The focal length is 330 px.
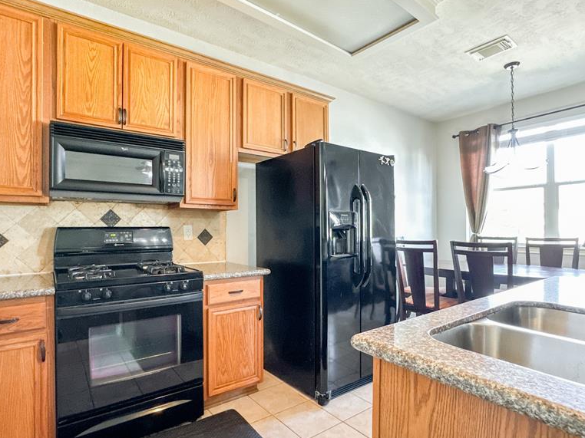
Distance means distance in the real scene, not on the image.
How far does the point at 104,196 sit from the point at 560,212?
4648 millimetres

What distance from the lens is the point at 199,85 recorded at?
2370 mm

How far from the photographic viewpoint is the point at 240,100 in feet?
8.54

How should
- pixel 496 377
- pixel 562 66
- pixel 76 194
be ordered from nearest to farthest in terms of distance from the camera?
1. pixel 496 377
2. pixel 76 194
3. pixel 562 66

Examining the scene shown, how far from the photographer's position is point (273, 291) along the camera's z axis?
2.64 meters

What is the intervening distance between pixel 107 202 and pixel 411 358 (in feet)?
7.14

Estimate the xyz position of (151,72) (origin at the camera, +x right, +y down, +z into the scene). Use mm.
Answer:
(-943, -969, 2151)

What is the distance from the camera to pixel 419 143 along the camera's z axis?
4786 millimetres

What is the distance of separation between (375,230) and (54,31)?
2450 millimetres

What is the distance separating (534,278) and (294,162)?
1.99 metres

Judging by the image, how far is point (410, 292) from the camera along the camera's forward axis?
3121 mm

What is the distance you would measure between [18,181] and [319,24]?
2.17m

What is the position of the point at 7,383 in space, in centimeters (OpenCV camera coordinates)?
(-134, 77, 143)

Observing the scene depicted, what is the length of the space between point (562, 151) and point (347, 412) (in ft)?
12.5

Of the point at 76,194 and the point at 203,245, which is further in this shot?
the point at 203,245

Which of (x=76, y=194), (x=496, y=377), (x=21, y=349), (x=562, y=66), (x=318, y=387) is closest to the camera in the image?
(x=496, y=377)

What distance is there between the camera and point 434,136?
5040 mm

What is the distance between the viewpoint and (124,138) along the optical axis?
6.52 feet

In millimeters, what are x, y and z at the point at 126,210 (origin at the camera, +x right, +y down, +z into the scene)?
(-1199, -59, 2285)

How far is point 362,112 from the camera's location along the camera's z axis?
3996 mm

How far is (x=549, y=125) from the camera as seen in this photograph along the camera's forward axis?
4044 millimetres

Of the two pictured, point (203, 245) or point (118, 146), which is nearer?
point (118, 146)

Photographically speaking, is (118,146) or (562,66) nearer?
(118,146)
